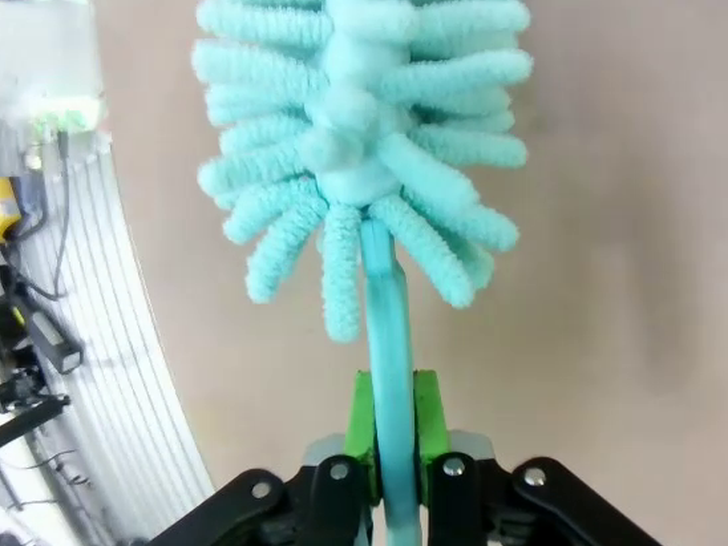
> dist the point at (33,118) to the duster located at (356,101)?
Just about 546 millimeters.
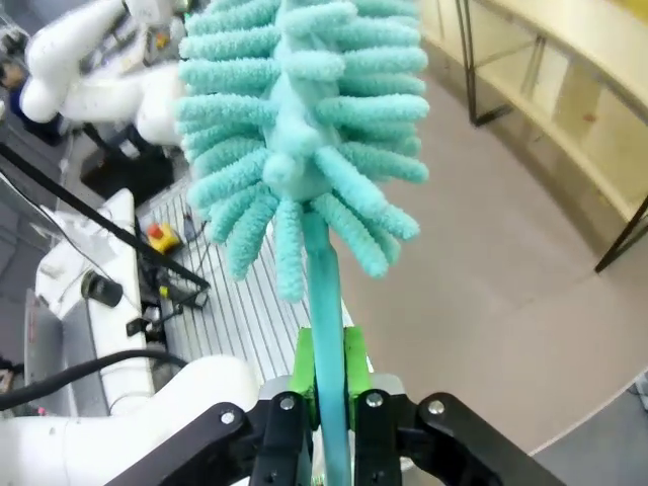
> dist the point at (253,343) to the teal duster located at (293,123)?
Just about 812 millimeters.
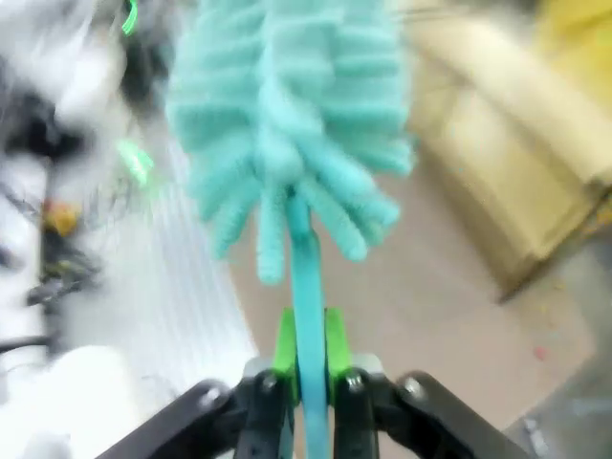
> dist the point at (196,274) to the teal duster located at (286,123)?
Just about 756 millimeters.
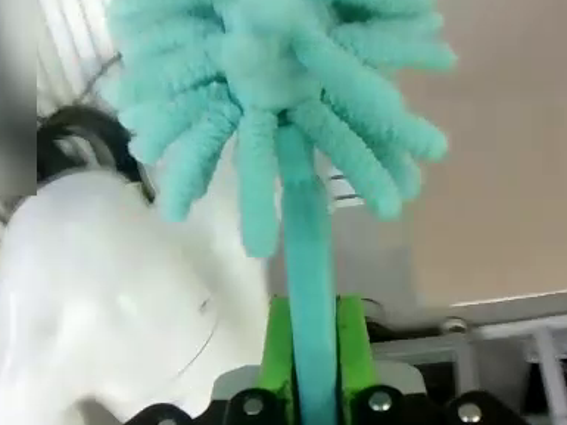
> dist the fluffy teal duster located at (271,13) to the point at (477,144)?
Just about 416 millimeters.
